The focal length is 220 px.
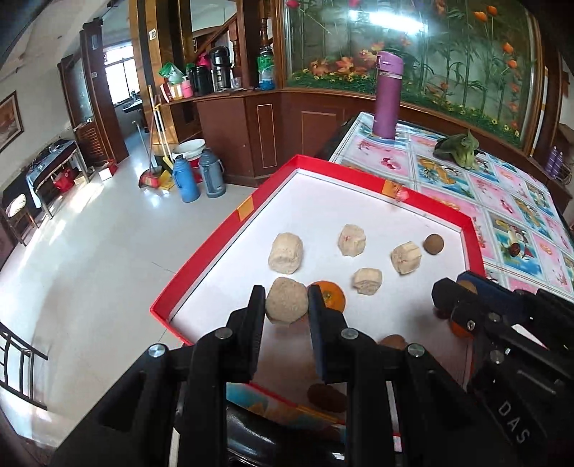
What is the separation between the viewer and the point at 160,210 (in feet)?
5.015

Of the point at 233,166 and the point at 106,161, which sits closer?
the point at 233,166

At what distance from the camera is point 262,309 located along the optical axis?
0.334 ft

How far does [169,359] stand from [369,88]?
144.6 centimetres

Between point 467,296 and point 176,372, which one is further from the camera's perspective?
point 467,296

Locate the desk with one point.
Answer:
(517, 201)

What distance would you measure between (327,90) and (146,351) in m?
1.415

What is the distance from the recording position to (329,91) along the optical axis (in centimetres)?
107.3

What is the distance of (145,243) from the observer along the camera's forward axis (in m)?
1.289

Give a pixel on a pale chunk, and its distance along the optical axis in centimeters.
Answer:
[287,301], 10.9 centimeters

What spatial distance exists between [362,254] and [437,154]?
0.391 metres

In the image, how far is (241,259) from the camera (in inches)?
7.84

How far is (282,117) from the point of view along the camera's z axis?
4.350 feet

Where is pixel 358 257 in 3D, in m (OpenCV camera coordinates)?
(0.069, 0.020, 0.199)

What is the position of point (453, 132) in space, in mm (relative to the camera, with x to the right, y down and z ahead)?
(990, -610, 896)

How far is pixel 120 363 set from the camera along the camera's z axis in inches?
28.41

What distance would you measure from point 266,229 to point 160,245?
51.44 inches

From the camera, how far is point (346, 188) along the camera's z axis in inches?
11.04

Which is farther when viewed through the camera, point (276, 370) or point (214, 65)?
point (214, 65)
